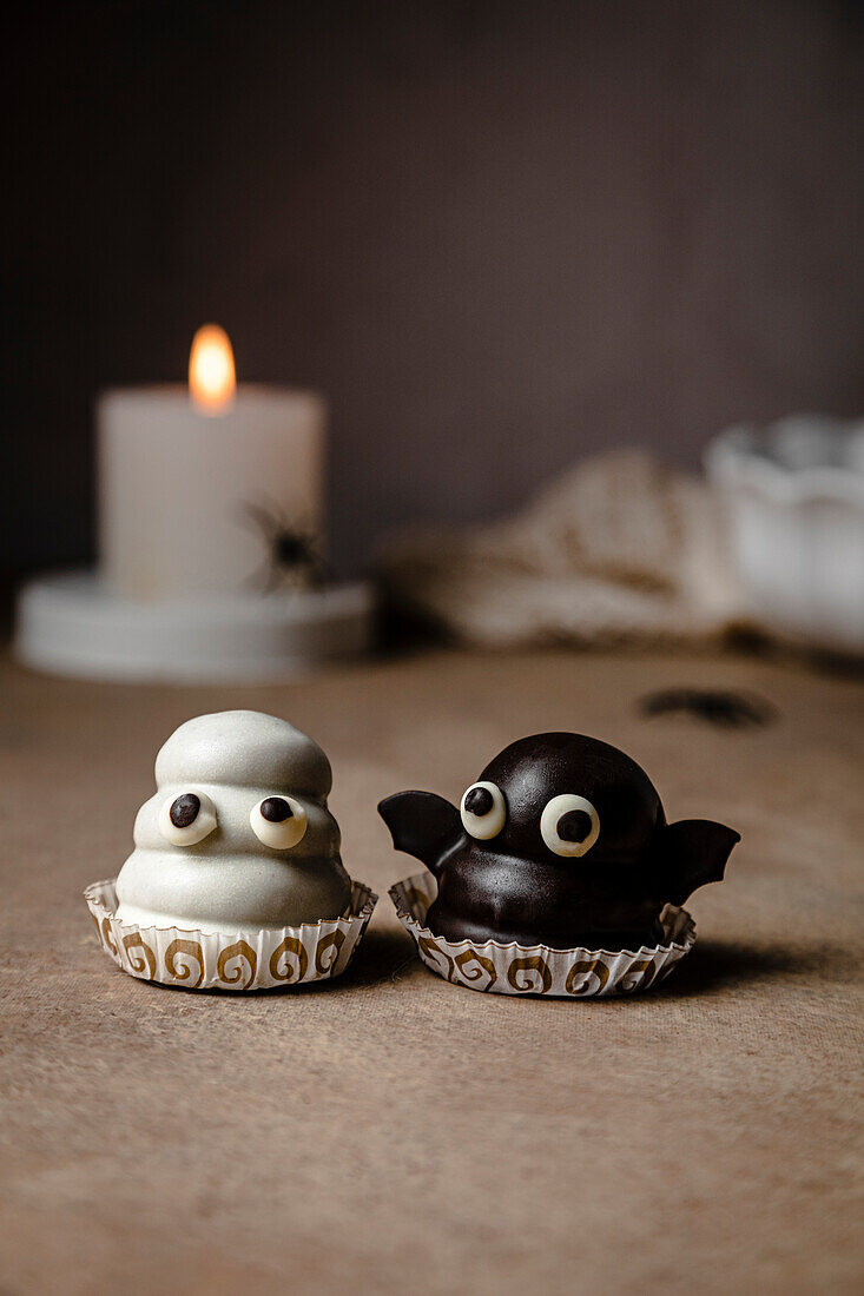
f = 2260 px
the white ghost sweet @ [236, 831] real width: 0.047 meters.
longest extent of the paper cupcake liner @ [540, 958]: 0.056 meters.
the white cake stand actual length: 0.118 meters.
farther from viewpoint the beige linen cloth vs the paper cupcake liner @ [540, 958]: The beige linen cloth.
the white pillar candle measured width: 0.081 meters.
